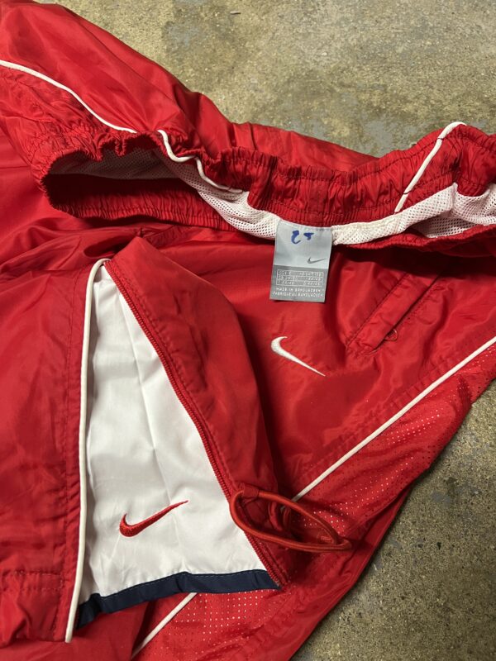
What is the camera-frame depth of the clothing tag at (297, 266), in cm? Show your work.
Opposite edges: (305, 225), (297, 301)
Physical size across the line of sight ≈ 6.4 cm
Apparent size = √((305 - 297)² + (301 - 225)²) = 76 px
Focal length ≈ 500 px
Distance = focal length × physical size / apparent size = 500 × 6.4 / 76 = 42.1 cm
